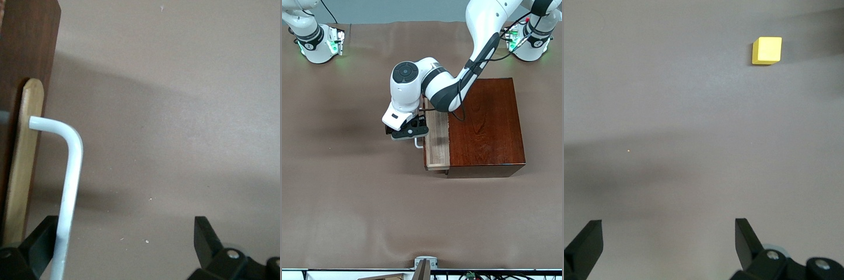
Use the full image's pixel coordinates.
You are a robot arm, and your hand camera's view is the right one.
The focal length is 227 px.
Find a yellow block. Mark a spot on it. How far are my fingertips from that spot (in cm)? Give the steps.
Where the fingertips would meet: pixel (668, 223), depth ≈ 16.4 cm
Yellow block: pixel (766, 51), depth ≈ 48.8 cm
Forward = object depth − fingertip depth = 48.8 − 16.4 = 32.4 cm
Right of the fingertips ≈ 19.1 cm
Down from the fingertips ≈ -25.5 cm
Total distance = √(forward² + right² + down²) = √(32.4² + 19.1² + (-25.5)²) = 45.4 cm
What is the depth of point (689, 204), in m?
0.602
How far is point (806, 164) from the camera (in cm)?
57.3
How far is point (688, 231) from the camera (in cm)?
61.5
